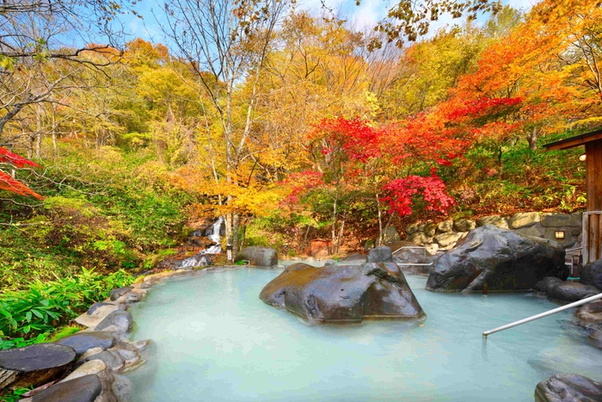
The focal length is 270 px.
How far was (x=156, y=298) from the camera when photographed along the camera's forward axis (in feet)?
16.8

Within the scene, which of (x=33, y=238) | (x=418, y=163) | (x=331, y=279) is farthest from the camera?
(x=418, y=163)

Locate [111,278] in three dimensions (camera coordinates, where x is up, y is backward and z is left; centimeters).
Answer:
(-154, -546, 378)

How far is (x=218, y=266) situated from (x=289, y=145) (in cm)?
485

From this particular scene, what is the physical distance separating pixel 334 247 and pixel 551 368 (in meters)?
7.55

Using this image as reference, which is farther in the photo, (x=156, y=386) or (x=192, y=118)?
(x=192, y=118)

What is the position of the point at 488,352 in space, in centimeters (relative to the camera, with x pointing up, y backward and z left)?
(-179, -323, -222)

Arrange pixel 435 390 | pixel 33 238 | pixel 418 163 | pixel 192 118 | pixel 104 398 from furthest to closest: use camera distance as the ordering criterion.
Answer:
1. pixel 192 118
2. pixel 418 163
3. pixel 33 238
4. pixel 435 390
5. pixel 104 398

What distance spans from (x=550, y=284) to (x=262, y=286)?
5.50 m

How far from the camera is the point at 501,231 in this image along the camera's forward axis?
554 centimetres

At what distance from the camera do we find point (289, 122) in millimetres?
10383

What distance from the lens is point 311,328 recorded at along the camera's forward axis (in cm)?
385

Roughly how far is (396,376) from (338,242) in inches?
292

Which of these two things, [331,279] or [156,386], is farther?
[331,279]

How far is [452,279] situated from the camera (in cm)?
548

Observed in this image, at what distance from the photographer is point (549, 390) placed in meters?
2.23

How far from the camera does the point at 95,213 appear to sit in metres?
7.77

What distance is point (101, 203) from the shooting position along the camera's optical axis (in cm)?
927

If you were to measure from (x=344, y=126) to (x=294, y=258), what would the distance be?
15.2 ft

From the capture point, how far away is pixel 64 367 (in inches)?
95.2

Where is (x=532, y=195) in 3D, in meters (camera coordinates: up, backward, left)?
(0.16, -8.27, -7.01)

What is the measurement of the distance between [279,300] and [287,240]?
634 centimetres
